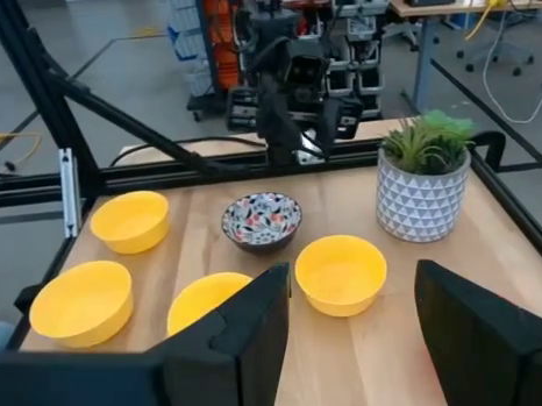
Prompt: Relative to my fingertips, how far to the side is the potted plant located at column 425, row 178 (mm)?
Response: right 137

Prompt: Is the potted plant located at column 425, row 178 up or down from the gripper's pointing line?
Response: down

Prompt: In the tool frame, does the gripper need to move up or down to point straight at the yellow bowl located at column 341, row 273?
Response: down

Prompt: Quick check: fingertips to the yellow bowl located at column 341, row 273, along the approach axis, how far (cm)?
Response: 37.2

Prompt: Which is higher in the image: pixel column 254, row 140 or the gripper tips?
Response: pixel column 254, row 140

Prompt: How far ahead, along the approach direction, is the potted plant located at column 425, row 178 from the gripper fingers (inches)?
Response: 15.4

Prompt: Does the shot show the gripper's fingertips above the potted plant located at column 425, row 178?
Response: no

